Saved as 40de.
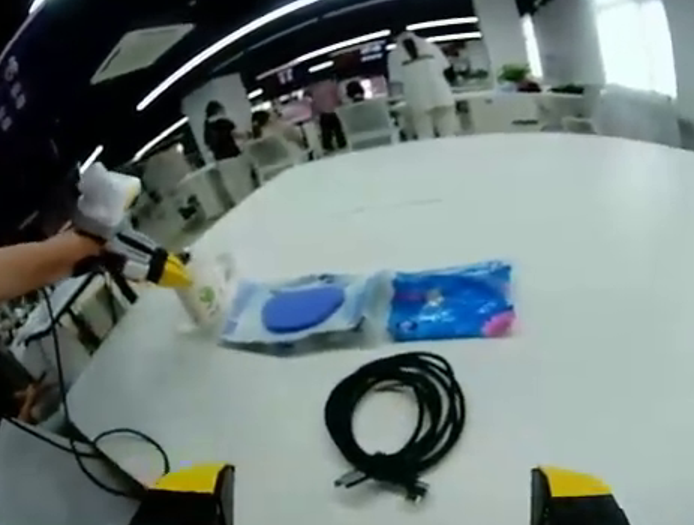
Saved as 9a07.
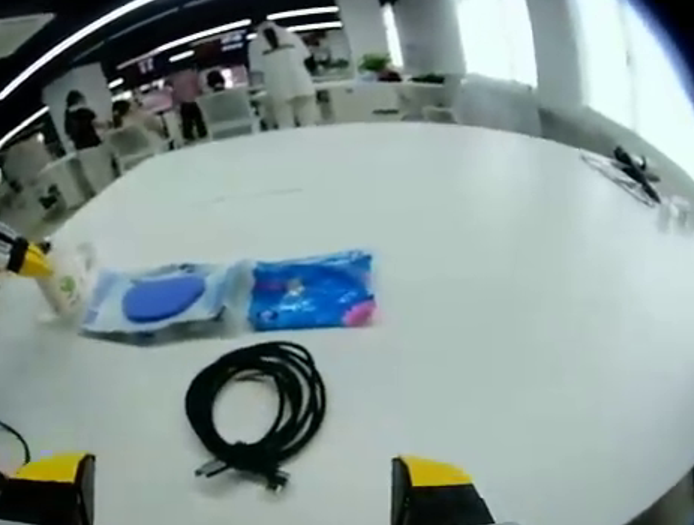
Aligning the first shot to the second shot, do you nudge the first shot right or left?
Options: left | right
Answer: left
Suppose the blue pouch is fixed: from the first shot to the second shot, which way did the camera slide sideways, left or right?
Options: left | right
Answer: right
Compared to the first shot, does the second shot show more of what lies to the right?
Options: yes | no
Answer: yes
